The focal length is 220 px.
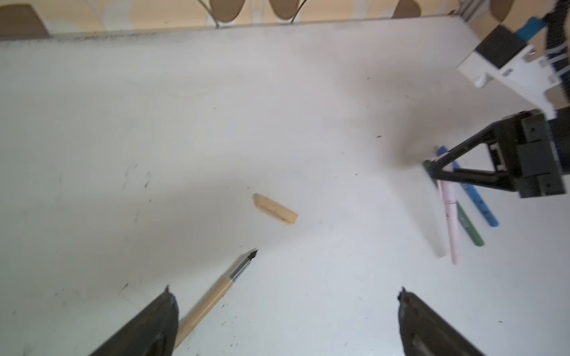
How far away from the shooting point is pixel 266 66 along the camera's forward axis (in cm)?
40.6

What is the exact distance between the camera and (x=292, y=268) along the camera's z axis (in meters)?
0.273

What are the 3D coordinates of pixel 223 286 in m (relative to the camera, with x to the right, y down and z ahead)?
(-0.068, 0.111, 0.247)

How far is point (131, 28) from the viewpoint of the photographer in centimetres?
41.1

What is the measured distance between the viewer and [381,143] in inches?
14.74

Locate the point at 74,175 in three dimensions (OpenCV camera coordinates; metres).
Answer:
(-0.259, -0.003, 0.280)

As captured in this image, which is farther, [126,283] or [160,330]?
[126,283]

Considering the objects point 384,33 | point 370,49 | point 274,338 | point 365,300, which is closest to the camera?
point 274,338

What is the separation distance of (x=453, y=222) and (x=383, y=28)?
1.462ft

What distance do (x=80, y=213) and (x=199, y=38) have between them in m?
0.324

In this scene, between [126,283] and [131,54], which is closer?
[126,283]

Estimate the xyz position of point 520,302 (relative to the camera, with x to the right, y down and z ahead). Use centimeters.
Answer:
(32.4, 15.9, 30.0)

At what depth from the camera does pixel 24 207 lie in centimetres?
25.8

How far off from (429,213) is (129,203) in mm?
412

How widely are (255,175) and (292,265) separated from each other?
0.404 ft

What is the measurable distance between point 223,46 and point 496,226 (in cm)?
53.8

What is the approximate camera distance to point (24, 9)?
1.147 ft

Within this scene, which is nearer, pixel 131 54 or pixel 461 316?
pixel 461 316

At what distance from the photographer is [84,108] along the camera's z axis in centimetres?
31.9

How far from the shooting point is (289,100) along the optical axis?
0.382m

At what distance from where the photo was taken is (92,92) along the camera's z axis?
331 millimetres

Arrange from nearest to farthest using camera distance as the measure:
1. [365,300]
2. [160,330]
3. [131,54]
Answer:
[160,330] → [365,300] → [131,54]
